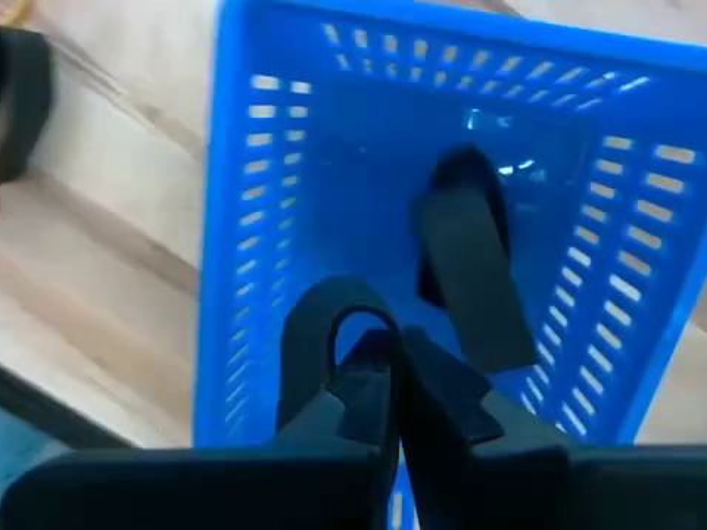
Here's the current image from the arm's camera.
1. Need the closer of pixel (148, 423) and the blue basket at (312, 175) to the camera.
the blue basket at (312, 175)
2. Need the closer of pixel (508, 223) and pixel (56, 227) to the camera.
pixel (508, 223)
3. Need the closer of pixel (58, 69) and pixel (184, 340) to the camera.
pixel (58, 69)
4. Need the closer of pixel (681, 399) and pixel (65, 382) to the camera.
pixel (681, 399)
5. Give the 3D distance separating pixel (184, 340) and pixel (58, 69). Use centimeters. Round it. Spell it out.
eleven centimetres
